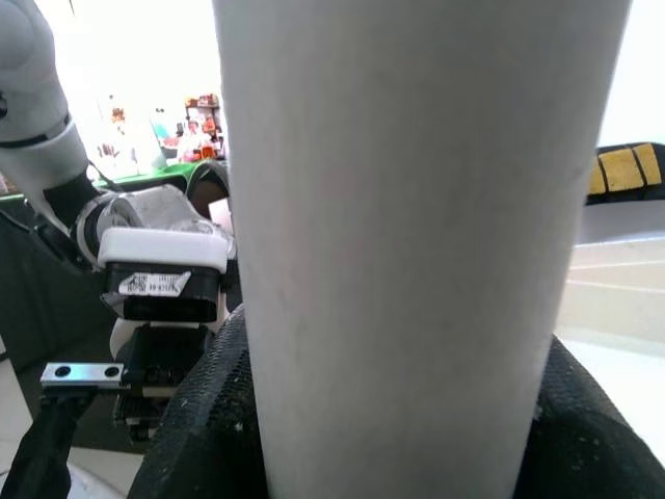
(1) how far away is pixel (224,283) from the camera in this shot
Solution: Roughly 6.8 in.
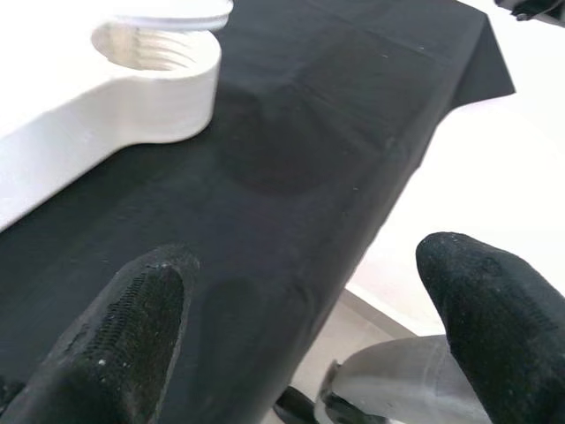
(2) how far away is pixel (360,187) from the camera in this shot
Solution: Roughly 8.5 in.
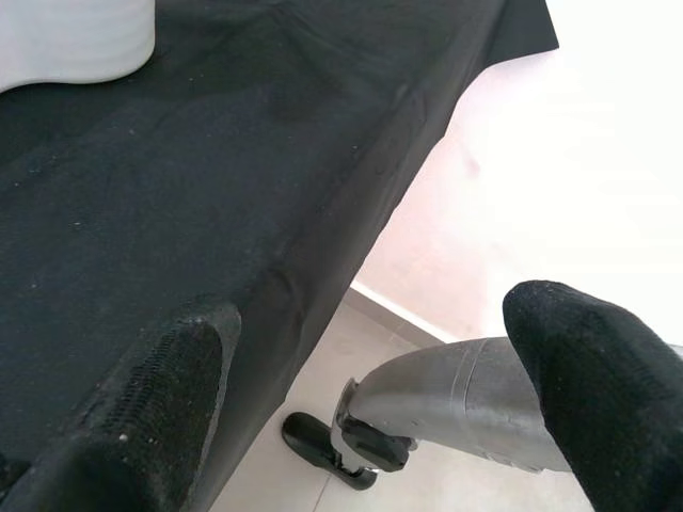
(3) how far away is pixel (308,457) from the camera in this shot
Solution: Roughly 31.3 in.
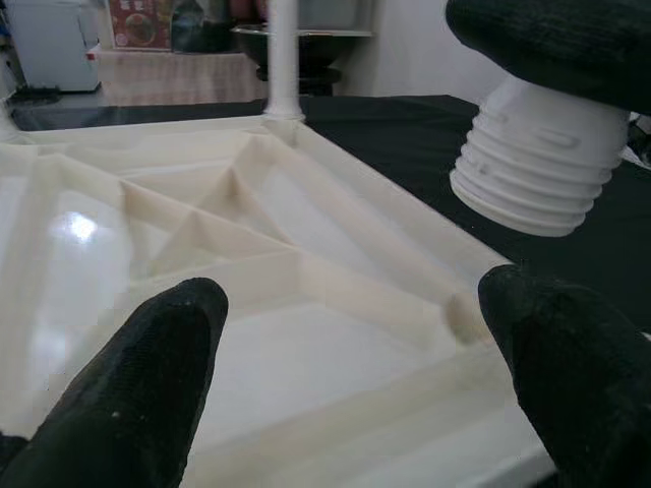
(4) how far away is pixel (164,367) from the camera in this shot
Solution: Roughly 2.8 in.
